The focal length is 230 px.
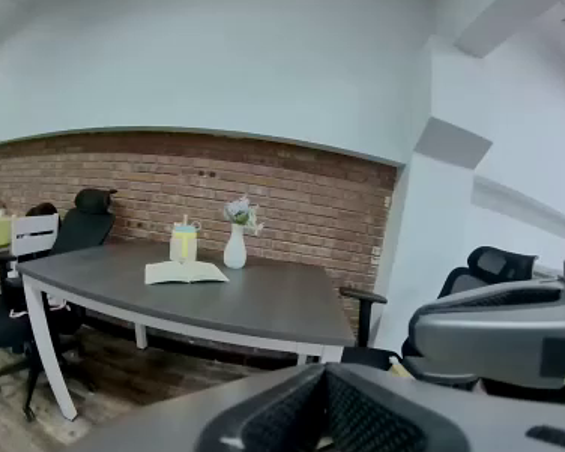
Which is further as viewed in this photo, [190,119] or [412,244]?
[190,119]

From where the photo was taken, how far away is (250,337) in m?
0.522

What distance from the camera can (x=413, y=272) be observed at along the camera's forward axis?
1064 millimetres

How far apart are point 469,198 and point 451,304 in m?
1.359

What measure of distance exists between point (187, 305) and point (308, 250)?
2.749ft

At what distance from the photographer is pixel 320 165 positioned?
1.293 meters

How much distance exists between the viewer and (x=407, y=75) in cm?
110.3

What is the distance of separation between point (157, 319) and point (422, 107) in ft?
4.609

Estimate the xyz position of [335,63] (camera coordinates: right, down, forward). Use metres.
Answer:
(0.265, -0.921, 1.131)

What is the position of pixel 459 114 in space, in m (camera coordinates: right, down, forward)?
(0.842, -0.588, 0.877)

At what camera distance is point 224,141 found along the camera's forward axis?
133.4 cm

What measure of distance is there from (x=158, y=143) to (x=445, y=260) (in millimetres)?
1854

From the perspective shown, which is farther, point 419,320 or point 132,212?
point 132,212

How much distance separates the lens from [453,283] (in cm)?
91.7

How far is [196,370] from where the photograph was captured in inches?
50.57

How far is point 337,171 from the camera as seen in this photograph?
1287mm

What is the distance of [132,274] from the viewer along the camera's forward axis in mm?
766

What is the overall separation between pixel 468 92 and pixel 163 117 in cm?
165.1

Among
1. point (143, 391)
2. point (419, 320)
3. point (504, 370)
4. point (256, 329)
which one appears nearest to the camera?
point (504, 370)

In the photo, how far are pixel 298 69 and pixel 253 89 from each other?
0.266m

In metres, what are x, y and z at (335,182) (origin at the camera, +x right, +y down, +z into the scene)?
(0.304, -0.258, 1.289)

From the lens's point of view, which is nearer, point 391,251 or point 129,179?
point 391,251

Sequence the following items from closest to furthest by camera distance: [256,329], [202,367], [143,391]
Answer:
[256,329]
[143,391]
[202,367]
